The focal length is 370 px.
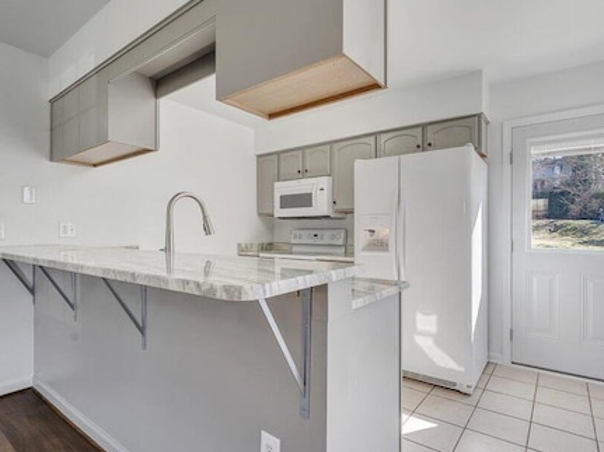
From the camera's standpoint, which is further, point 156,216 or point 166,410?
point 156,216

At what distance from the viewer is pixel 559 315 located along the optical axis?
2.88m

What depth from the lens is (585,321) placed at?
9.10ft

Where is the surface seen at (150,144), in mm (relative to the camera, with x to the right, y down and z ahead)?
(-954, -506, 2385)

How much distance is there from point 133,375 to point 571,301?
3125mm

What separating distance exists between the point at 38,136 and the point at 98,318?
1.58 m

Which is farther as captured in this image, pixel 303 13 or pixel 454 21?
pixel 454 21

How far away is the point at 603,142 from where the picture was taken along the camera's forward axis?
2769 mm

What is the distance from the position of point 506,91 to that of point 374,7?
2.35 m

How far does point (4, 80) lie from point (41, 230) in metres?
1.04

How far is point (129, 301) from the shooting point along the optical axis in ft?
5.75

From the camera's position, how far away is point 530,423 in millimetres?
2117

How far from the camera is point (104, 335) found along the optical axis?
1921mm

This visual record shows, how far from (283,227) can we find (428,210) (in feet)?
7.14

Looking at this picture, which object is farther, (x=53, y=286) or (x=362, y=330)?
(x=53, y=286)

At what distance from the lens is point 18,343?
2628 mm

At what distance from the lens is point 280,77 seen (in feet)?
4.37

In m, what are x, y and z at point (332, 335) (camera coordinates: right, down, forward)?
(0.09, 0.32, 1.06)

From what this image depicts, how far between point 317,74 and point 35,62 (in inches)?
98.2

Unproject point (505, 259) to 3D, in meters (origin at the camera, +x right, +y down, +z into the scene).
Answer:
(1.74, 0.30, 3.11)

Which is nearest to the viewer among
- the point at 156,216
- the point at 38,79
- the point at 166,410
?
the point at 166,410

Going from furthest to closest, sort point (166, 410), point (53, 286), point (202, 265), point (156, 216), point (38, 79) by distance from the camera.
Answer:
point (156, 216)
point (38, 79)
point (53, 286)
point (166, 410)
point (202, 265)

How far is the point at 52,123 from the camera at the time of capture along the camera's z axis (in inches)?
109
